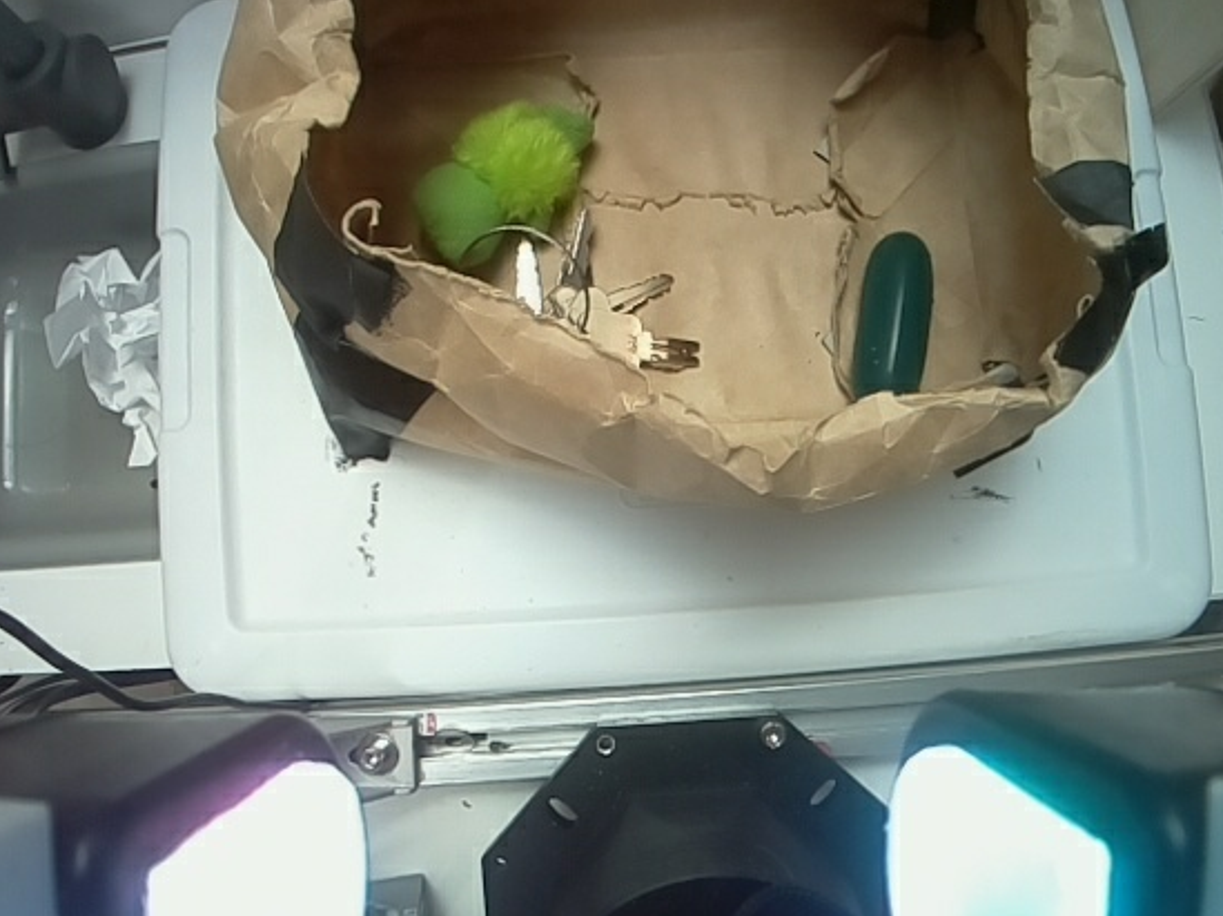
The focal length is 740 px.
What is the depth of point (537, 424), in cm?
18.0
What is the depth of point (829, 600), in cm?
27.9
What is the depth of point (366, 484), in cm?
28.5
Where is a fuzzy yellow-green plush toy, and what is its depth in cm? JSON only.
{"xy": [511, 172], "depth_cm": 25.9}
